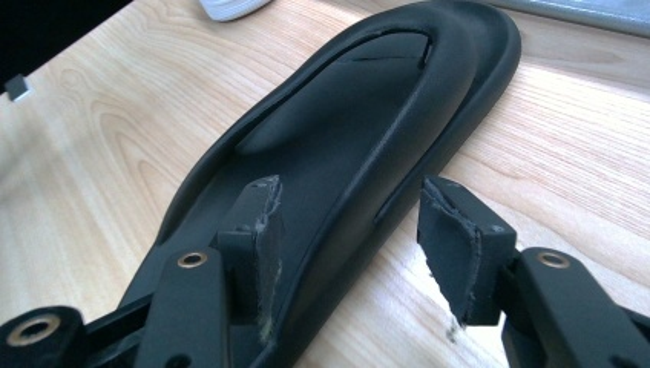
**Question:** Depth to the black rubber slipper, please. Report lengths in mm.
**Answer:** 187 millimetres

